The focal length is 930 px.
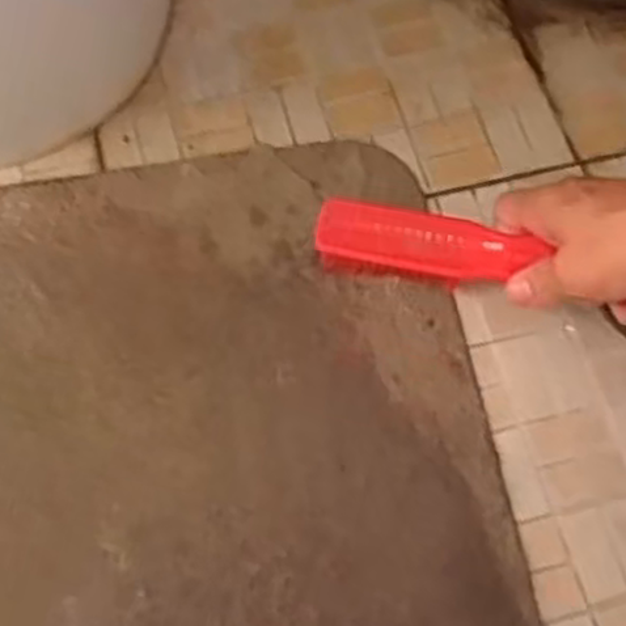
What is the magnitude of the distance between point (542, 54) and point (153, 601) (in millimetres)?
417

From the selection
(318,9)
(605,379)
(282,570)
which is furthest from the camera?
(318,9)

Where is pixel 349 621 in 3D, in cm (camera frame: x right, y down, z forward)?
(1.7, 15.4, 49.5)

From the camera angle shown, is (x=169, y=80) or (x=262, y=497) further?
(x=169, y=80)

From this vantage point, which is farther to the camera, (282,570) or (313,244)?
(313,244)

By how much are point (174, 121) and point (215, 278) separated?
11.4 cm

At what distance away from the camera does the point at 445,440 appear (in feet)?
1.748

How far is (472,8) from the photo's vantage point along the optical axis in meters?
0.628

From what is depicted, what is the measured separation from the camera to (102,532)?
502 mm

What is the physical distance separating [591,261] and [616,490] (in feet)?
0.458

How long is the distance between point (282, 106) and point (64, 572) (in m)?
0.306

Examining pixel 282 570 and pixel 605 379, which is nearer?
pixel 282 570

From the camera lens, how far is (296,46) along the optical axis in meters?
0.610

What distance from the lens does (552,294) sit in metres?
0.510

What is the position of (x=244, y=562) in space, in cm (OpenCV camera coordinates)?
(-3.7, 12.8, 50.3)

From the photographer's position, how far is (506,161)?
0.590m

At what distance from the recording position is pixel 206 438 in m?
0.522

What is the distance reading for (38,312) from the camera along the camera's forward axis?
53.3 centimetres

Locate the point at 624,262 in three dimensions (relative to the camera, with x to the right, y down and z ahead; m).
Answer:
(0.145, -0.025, 0.449)

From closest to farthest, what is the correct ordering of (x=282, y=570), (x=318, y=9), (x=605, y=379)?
(x=282, y=570)
(x=605, y=379)
(x=318, y=9)

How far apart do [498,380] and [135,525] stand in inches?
8.55

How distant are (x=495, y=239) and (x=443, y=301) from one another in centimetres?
5.4

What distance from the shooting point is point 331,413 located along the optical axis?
533 mm
